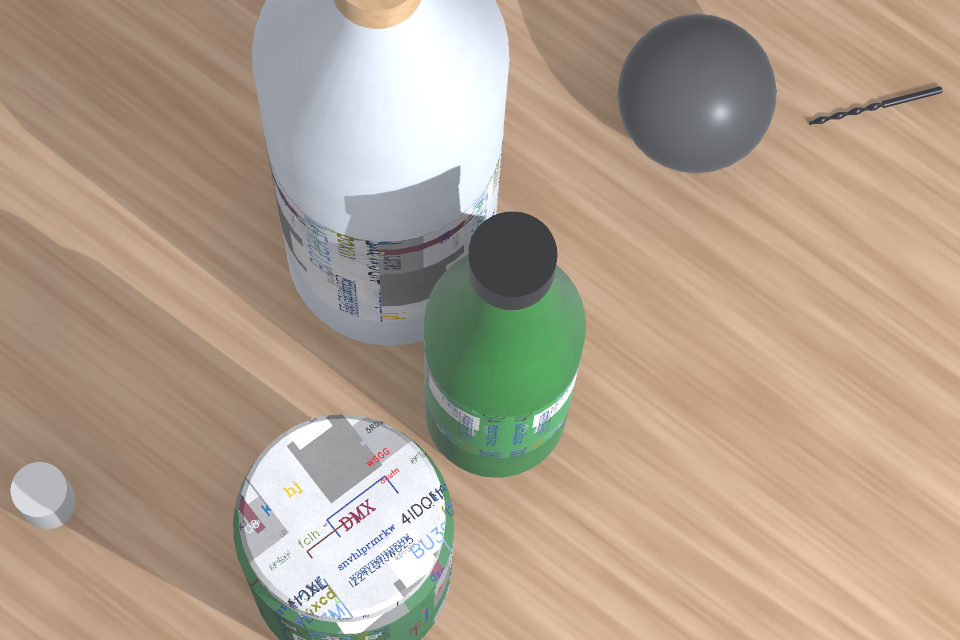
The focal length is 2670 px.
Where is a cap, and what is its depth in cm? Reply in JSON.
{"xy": [43, 495], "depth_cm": 107.7}
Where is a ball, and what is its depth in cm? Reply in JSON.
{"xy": [696, 93], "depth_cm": 108.7}
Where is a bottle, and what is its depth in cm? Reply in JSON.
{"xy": [502, 349], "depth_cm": 94.8}
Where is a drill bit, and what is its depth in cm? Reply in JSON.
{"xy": [879, 105], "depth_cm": 115.3}
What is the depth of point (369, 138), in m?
0.887
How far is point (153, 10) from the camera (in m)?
1.161
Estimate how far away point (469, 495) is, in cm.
110.8
